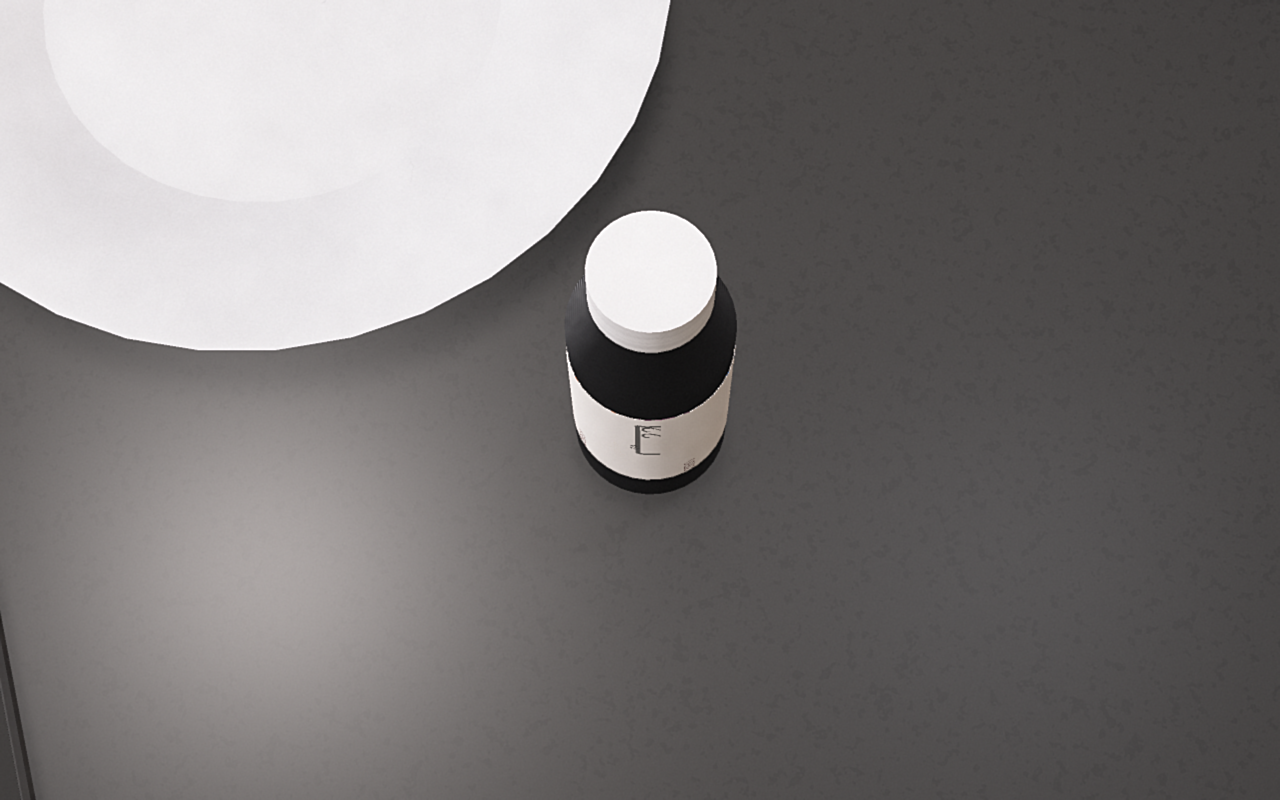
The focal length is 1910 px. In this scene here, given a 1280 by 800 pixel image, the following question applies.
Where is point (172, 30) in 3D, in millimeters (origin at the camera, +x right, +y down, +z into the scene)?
(-141, -111, 576)

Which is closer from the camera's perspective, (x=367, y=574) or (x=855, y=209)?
(x=367, y=574)

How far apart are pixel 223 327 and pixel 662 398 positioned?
0.470 feet

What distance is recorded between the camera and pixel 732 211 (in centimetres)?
56.0

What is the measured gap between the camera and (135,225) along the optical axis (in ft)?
1.800

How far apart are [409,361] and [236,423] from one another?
0.169 ft

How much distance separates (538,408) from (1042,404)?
0.143m

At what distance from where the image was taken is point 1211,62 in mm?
575

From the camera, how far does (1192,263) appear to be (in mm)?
554

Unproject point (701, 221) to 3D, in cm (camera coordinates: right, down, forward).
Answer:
(1.8, -5.2, 55.9)

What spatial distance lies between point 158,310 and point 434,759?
14.7 centimetres

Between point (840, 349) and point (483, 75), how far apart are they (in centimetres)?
13.5

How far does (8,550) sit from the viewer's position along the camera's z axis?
52.7 cm

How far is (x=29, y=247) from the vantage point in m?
0.541

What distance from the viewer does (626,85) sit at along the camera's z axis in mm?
555

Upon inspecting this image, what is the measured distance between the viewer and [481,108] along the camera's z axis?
0.564 meters

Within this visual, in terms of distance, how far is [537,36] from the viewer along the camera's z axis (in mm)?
569

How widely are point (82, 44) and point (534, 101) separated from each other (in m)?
0.139

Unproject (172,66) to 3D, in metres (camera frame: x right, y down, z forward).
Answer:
(-0.140, -0.100, 0.572)

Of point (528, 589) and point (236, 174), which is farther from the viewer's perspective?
point (236, 174)

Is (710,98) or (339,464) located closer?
(339,464)
